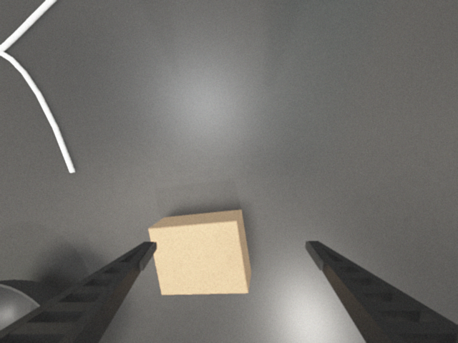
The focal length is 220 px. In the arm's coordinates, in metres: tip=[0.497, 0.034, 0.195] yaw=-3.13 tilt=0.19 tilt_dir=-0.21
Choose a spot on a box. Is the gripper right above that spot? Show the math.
Box: pixel (202, 254)
Where the gripper would land: (250, 194)
Error right in the picture ≈ -0.041 m
Error up in the picture ≈ -0.049 m
Picture right, in the arm's axes = (cos(yaw), sin(yaw)) = (cos(-3.13), sin(-3.13)) = (-1.000, -0.012)
Picture up, in the arm's axes = (-sin(yaw), cos(yaw)) = (0.012, -1.000)
Move = error right × picture right + error up × picture up = -0.041 × (-1.000, -0.012) + (-0.049) × (0.012, -1.000) = (0.040, 0.049) m
New position = tip + move = (0.497, 0.034) + (0.040, 0.049) = (0.537, 0.083) m
Distance to move = √(0.040² + 0.049²) = 0.063 m
Lined up (within 0.02 m)? 0.063 ≥ 0.02, so no
